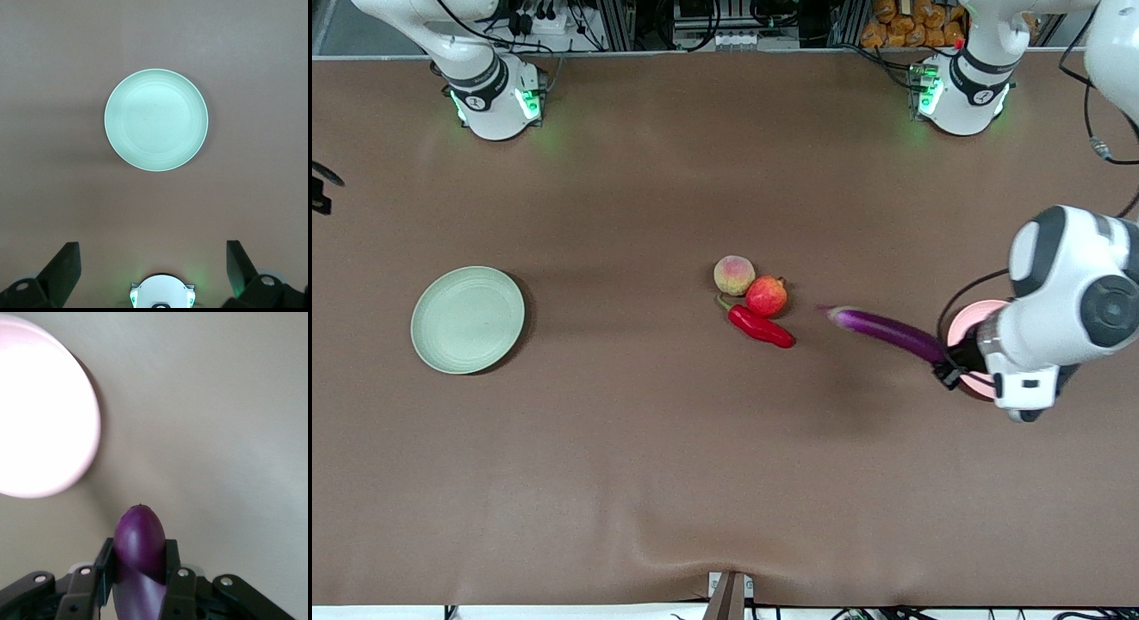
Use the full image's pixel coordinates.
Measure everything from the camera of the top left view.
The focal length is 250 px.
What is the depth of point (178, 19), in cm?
49.7
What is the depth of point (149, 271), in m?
0.692
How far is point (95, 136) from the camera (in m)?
0.573
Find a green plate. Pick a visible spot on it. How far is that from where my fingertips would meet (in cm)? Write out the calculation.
Where the fingertips would meet: at (153, 245), depth ≈ 16.4 cm
Green plate: at (155, 119), depth ≈ 55.6 cm
Ahead = object depth − fingertip depth = 55.6 − 16.4 = 39.2 cm
Right of the fingertips ≈ -2.2 cm
Down from the fingertips ≈ -13.9 cm
Distance = √(ahead² + right² + down²) = √(39.2² + (-2.2)² + (-13.9)²) = 41.6 cm
